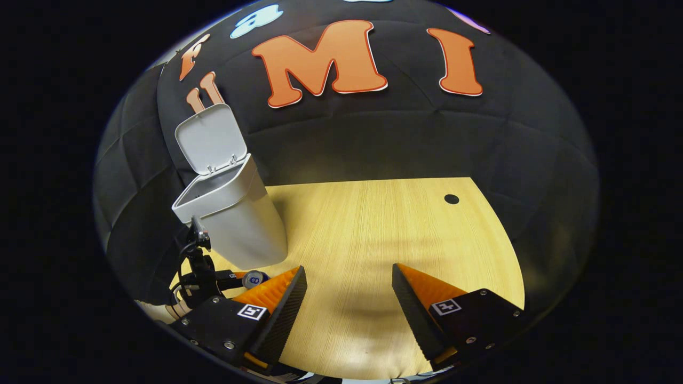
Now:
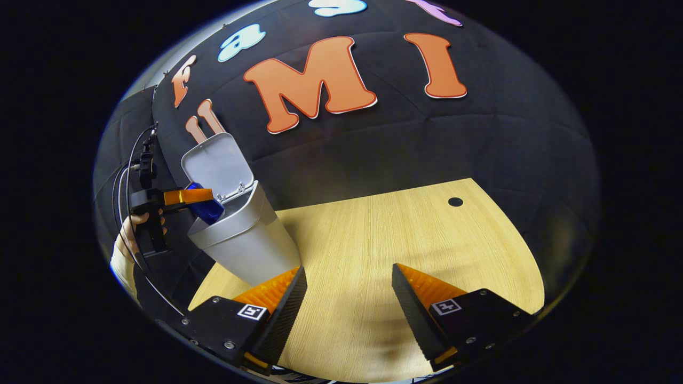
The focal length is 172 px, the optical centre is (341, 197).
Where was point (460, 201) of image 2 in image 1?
[456, 199]
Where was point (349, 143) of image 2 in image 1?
[352, 124]
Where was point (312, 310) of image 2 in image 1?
hidden
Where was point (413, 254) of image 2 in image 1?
[402, 247]
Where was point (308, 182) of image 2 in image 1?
[303, 160]
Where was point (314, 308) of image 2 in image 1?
hidden
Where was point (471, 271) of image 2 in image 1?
[459, 269]
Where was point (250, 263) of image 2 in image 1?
[234, 240]
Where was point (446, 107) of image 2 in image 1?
[458, 103]
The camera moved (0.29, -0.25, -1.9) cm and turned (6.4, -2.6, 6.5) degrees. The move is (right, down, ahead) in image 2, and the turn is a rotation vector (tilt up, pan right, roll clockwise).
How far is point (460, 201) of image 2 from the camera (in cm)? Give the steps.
In image 1: (456, 199)
Lens distortion: too large to triangulate
Estimated depth ≈ 45.3 cm
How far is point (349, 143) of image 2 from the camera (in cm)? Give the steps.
In image 1: (352, 124)
Lens distortion: too large to triangulate
Estimated depth ≈ 51.1 cm
